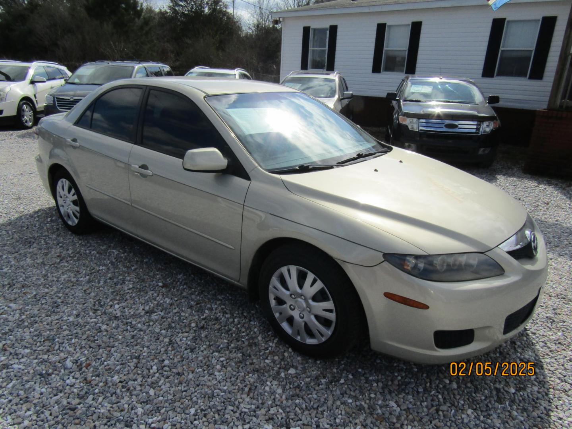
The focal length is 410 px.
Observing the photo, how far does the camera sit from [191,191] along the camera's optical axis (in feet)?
9.57

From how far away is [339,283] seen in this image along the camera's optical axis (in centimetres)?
227

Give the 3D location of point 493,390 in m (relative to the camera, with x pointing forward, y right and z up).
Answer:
(2.39, 1.20, -1.02)

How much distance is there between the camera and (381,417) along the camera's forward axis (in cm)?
219

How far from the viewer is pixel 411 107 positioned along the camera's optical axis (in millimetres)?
7820

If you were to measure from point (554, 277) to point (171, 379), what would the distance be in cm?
337

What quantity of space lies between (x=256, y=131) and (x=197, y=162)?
525 mm

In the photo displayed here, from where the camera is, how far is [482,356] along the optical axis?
8.68 feet

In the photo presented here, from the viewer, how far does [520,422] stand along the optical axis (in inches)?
86.0

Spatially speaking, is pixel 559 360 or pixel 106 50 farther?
pixel 106 50

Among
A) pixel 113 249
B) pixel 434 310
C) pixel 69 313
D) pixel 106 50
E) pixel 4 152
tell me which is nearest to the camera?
pixel 434 310

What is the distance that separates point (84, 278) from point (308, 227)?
219 cm

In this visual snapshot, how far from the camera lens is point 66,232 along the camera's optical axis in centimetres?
438

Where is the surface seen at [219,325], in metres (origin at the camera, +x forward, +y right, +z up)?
(2.90, -0.47, -0.79)

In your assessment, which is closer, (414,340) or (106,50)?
(414,340)

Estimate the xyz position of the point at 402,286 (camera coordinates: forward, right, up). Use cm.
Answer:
(209, 59, -37)

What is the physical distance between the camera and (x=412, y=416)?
2203 mm

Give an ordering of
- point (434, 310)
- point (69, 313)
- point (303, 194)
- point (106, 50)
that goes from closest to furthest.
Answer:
point (434, 310) < point (303, 194) < point (69, 313) < point (106, 50)

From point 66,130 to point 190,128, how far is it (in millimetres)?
1778

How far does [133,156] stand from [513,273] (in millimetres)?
2810

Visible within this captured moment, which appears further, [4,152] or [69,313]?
[4,152]

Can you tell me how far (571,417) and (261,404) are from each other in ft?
5.50

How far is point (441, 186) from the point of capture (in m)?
2.79
